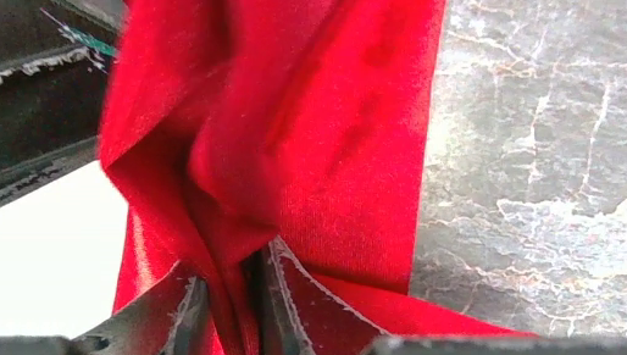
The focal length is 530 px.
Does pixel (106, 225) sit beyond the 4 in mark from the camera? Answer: yes
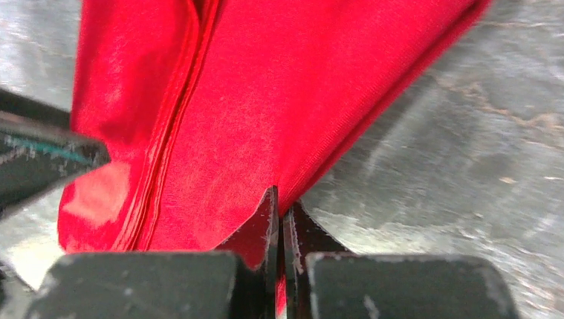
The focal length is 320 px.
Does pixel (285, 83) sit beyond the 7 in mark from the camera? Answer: no
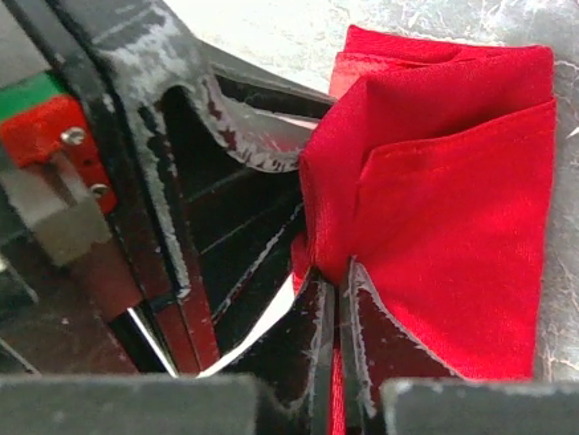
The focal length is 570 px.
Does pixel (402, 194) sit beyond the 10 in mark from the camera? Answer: no
